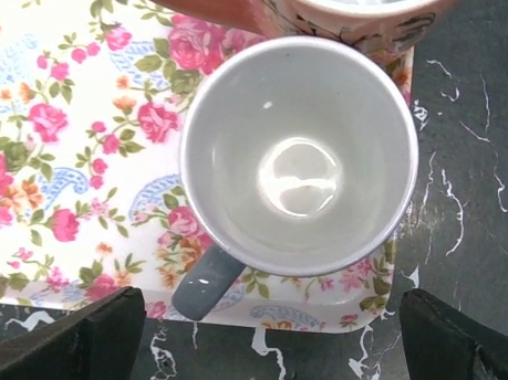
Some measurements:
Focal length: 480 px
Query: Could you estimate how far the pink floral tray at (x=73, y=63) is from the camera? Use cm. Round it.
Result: Relative to the camera, the pink floral tray at (x=73, y=63) sits at a depth of 23 cm.
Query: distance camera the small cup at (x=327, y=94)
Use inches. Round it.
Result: From the viewpoint of this photo, the small cup at (x=327, y=94) is 6 in away.
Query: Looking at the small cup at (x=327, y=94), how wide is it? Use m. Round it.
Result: To grasp the small cup at (x=327, y=94), the gripper must open about 0.07 m.
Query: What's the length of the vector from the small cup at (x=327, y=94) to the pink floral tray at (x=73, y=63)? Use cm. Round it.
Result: A string stretched from the small cup at (x=327, y=94) to the pink floral tray at (x=73, y=63) would measure 14 cm.
